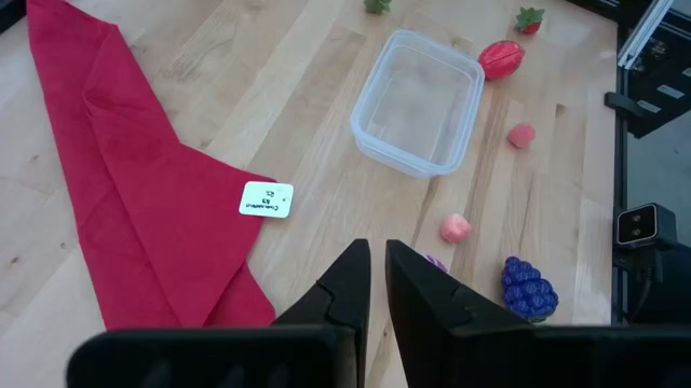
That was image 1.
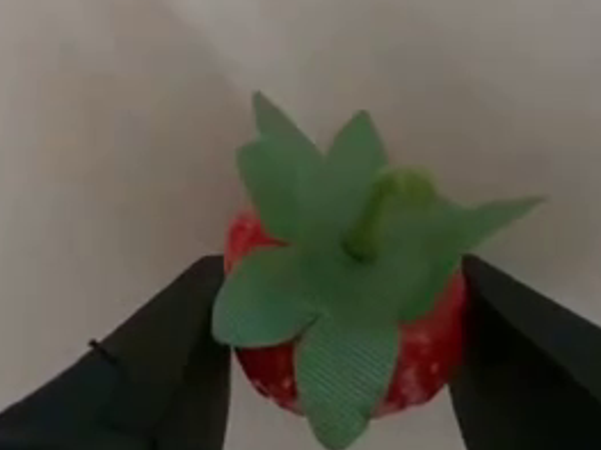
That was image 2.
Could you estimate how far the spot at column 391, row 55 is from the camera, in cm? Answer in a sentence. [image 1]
From where the picture was taken, the spot at column 391, row 55 is about 41.2 centimeters away.
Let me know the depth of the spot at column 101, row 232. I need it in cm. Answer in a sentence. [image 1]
The distance from the camera to the spot at column 101, row 232 is 30.1 centimeters.
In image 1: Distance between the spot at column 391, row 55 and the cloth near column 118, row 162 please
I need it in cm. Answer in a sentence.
A straight line from the spot at column 391, row 55 to the cloth near column 118, row 162 would be 31.0 centimeters long.
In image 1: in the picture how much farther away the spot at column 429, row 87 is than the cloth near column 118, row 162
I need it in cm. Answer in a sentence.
The extra depth of the spot at column 429, row 87 over the cloth near column 118, row 162 is 12.6 centimeters.
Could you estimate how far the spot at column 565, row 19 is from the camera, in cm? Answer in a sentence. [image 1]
From the lens, the spot at column 565, row 19 is about 57.7 centimeters away.
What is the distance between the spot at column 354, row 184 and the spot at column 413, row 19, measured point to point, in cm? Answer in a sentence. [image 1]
The vector from the spot at column 354, row 184 to the spot at column 413, row 19 has a length of 28.5 centimeters.
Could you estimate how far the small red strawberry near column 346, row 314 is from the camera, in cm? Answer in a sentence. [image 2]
The distance from the camera to the small red strawberry near column 346, row 314 is 8.2 centimeters.
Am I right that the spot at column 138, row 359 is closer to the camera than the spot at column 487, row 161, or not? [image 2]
Yep.
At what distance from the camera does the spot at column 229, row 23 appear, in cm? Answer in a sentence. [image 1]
From the lens, the spot at column 229, row 23 is about 43.0 centimeters away.
